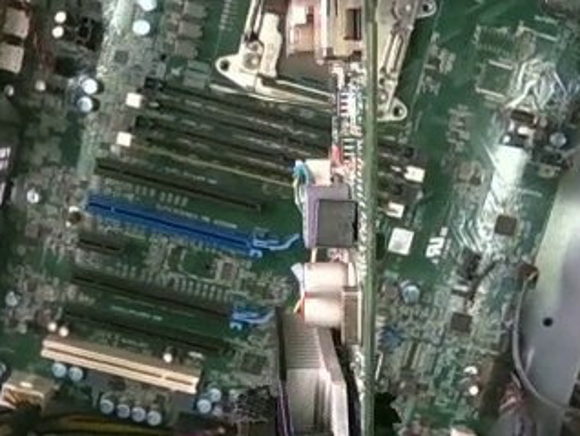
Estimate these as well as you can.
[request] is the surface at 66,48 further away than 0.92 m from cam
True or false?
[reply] false
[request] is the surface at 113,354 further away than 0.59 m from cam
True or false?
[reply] false
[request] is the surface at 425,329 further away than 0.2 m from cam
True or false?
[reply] true
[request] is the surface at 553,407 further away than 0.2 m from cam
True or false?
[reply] true
